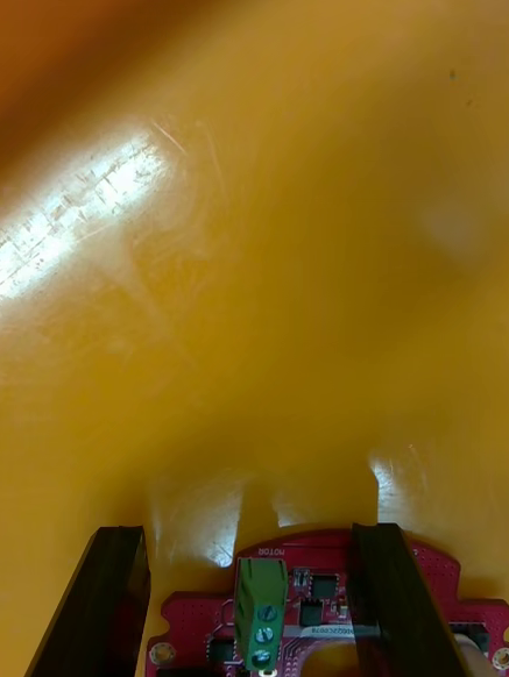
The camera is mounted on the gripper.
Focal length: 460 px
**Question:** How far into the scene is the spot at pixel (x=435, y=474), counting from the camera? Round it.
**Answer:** 4 in.

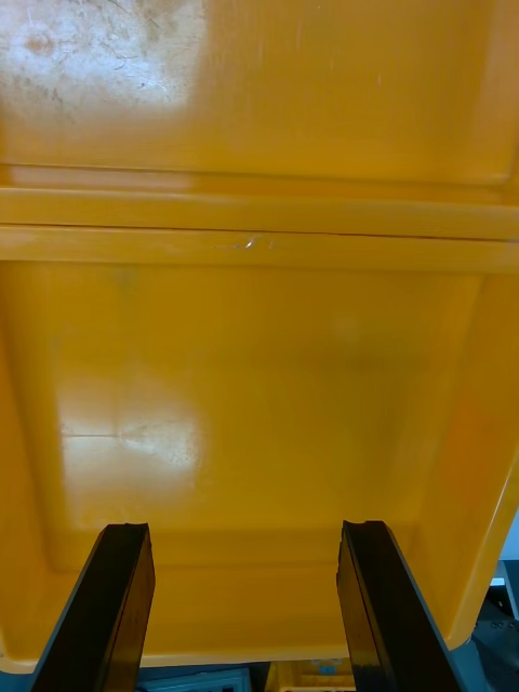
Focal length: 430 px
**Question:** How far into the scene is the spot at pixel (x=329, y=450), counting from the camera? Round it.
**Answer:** 12 in.

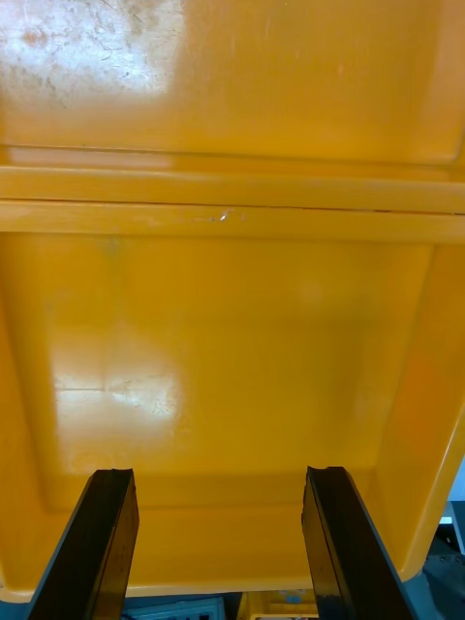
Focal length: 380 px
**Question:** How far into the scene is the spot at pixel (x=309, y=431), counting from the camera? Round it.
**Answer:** 13 in.

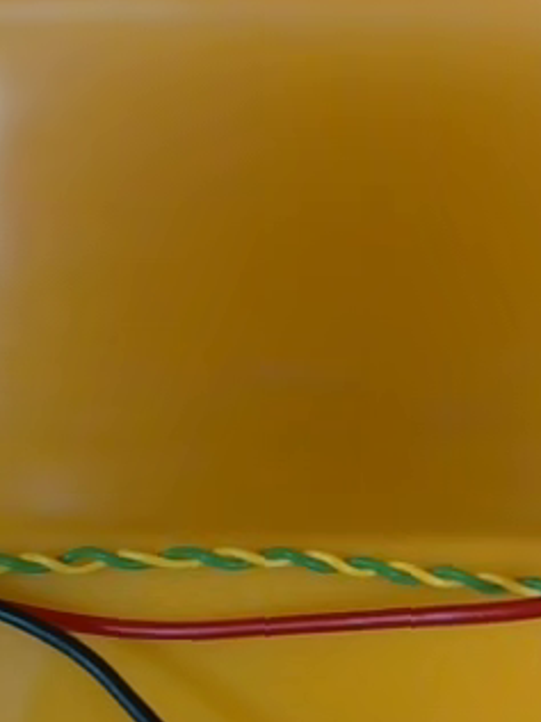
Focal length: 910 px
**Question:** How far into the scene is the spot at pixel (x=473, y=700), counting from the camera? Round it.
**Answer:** 4 in.

